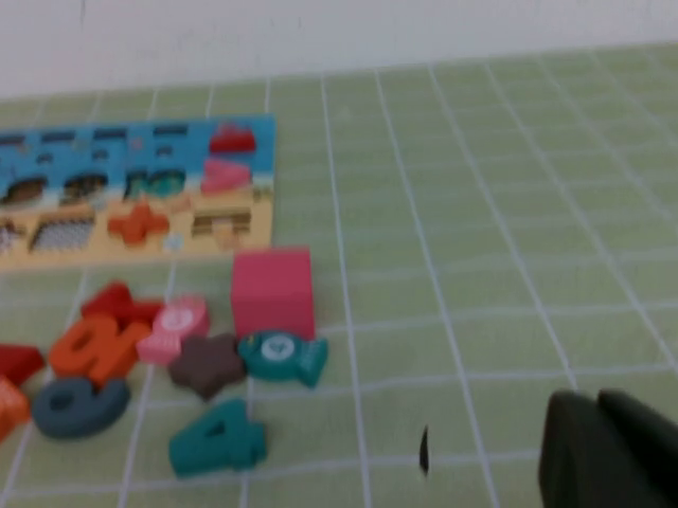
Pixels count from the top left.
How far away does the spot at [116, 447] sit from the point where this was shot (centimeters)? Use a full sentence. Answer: The range from the camera to the spot at [116, 447] is 27.5 cm.
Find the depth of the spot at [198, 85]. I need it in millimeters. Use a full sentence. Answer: The spot at [198, 85] has a depth from the camera of 591 mm.
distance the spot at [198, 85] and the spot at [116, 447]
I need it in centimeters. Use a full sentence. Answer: The segment joining the spot at [198, 85] and the spot at [116, 447] has a length of 39.9 cm.
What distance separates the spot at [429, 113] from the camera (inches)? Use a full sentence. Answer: The spot at [429, 113] lies at roughly 20.7 in from the camera.
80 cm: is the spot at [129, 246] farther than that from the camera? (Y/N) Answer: N
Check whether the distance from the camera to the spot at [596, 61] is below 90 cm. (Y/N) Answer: Y
